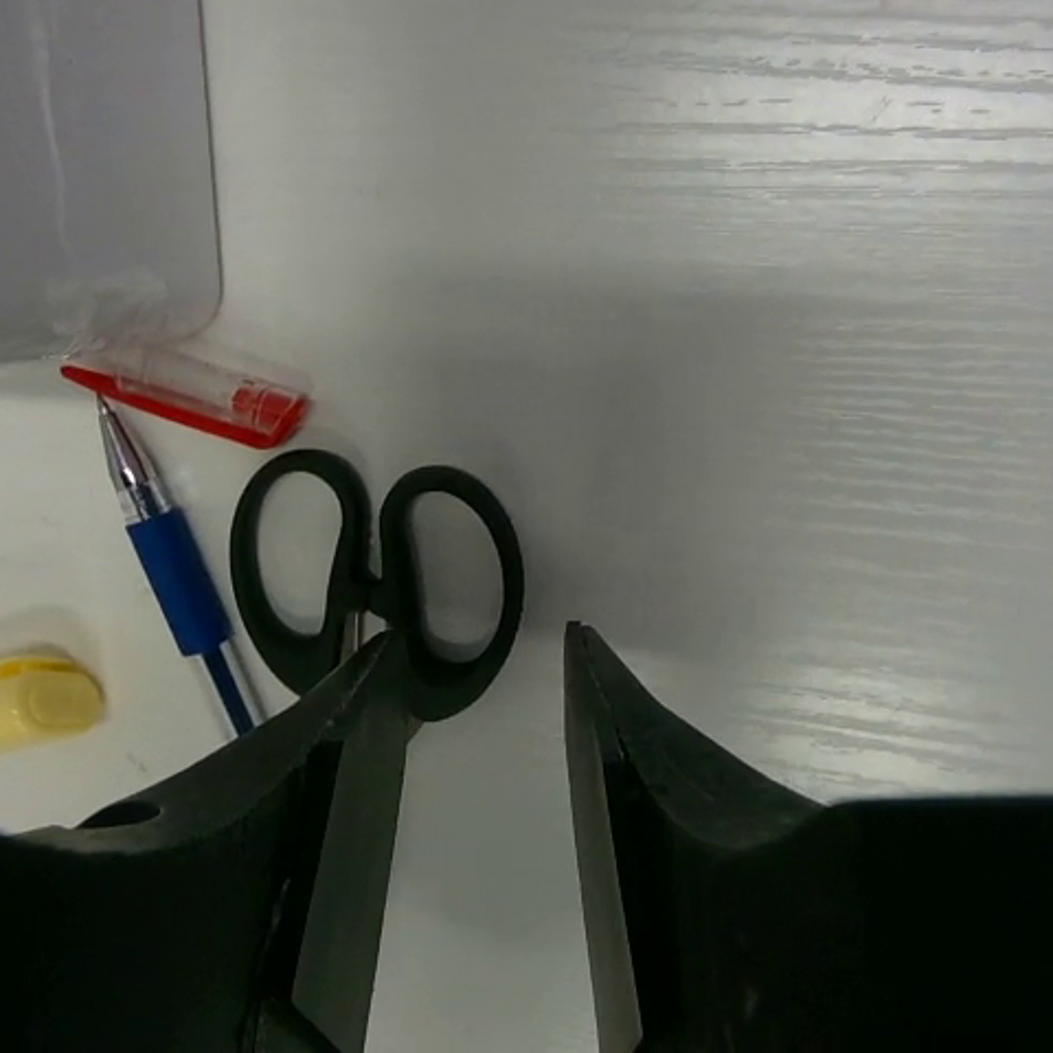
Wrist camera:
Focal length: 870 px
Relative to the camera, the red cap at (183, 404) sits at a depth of 16.4cm.
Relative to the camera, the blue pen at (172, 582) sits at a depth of 17.3cm.
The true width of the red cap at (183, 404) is 1.3cm.
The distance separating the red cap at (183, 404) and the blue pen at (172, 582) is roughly 3.6cm.
